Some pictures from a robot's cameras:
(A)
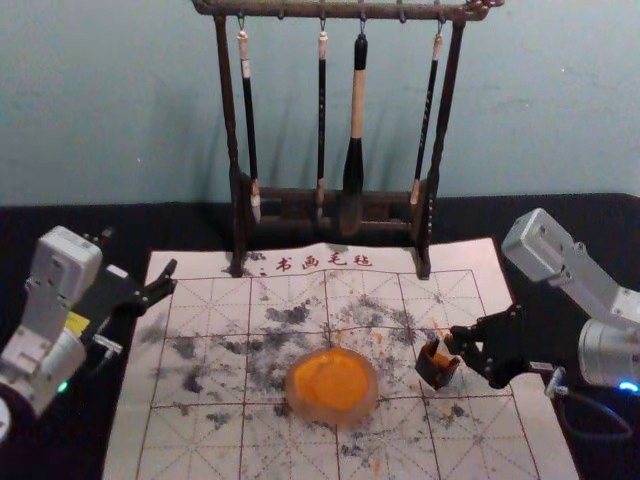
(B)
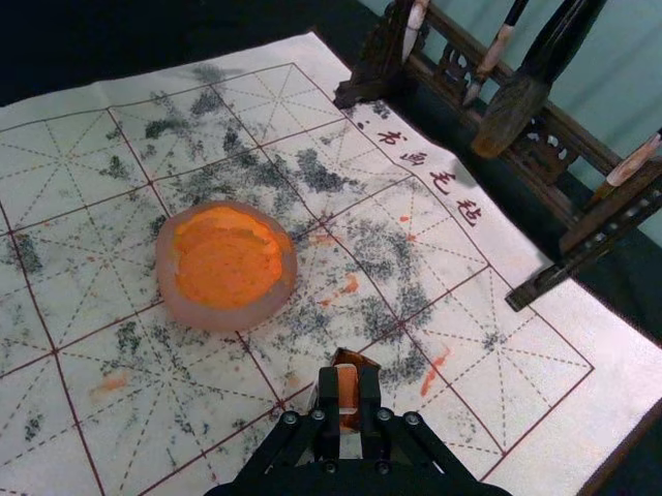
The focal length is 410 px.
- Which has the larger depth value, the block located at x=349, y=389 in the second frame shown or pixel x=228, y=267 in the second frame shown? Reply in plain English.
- I'd go with pixel x=228, y=267 in the second frame shown.
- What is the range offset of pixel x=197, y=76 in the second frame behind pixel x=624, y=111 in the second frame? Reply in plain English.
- Just about 0.054 m.
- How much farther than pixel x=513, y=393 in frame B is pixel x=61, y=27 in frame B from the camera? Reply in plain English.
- I'd say 0.144 m.
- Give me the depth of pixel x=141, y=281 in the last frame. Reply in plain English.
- Somewhere near 0.276 m.
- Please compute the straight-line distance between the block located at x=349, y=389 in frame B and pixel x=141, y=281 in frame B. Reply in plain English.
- Approximately 0.185 m.
